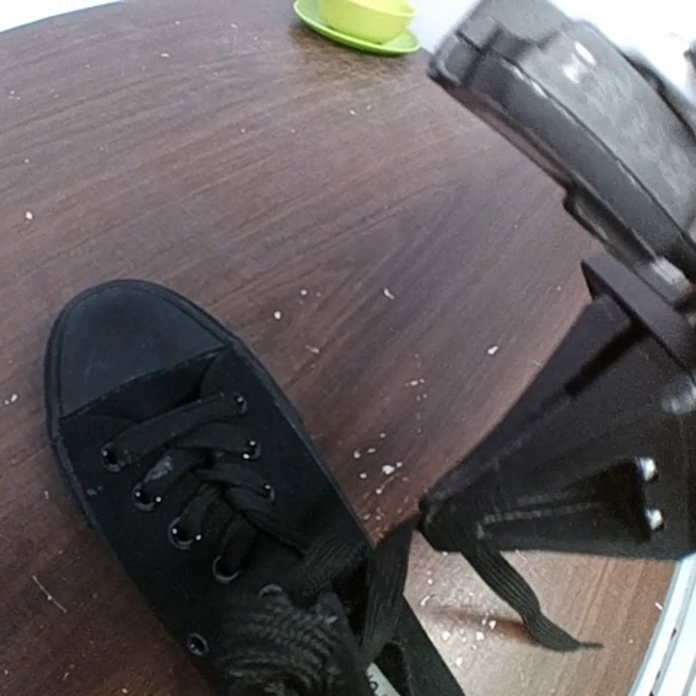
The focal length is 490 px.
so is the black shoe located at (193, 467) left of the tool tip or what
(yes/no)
Yes
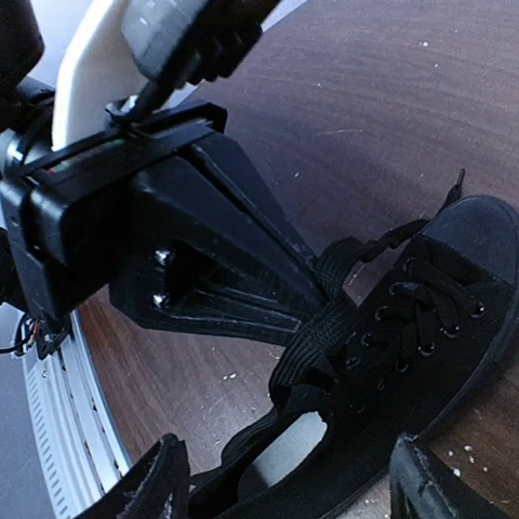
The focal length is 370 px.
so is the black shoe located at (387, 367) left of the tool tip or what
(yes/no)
No
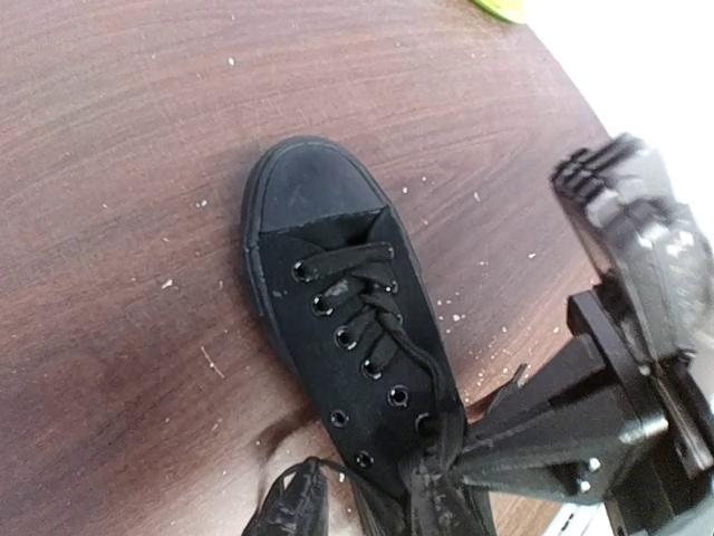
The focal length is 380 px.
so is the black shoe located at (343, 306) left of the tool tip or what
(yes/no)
Yes
